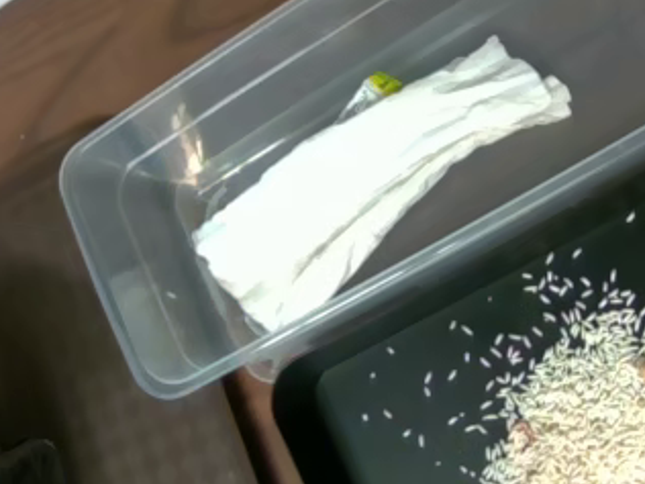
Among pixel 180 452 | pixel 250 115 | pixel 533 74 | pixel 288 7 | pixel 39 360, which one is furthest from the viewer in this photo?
pixel 39 360

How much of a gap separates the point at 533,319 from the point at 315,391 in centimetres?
12.8

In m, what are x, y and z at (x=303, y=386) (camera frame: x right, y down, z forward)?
(-0.010, 0.081, 0.371)

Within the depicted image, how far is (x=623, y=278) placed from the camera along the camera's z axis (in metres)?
0.328

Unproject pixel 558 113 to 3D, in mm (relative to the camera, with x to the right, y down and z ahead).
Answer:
(123, -67, 336)

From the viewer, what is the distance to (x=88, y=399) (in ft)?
1.406

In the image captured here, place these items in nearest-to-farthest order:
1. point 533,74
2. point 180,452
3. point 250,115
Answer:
point 533,74 → point 250,115 → point 180,452

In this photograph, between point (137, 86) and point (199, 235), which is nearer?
point (199, 235)

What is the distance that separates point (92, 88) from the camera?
17.99 inches

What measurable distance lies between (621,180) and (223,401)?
25.4cm

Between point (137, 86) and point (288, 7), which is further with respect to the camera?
point (137, 86)

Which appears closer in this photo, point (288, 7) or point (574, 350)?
point (288, 7)

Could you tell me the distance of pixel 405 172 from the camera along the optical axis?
33.7 centimetres

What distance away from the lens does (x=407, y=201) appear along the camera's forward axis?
342 millimetres

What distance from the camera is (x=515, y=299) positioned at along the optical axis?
346 millimetres

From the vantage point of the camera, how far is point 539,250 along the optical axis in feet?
1.125

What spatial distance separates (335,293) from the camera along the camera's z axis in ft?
1.182

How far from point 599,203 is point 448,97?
95mm

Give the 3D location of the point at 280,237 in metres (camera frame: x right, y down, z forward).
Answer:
(-0.021, -0.002, 0.353)

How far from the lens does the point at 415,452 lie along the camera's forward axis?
35.5cm

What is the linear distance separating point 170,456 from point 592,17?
348 mm

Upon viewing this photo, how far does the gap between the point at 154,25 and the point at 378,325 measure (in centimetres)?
24.8

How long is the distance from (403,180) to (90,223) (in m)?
0.153
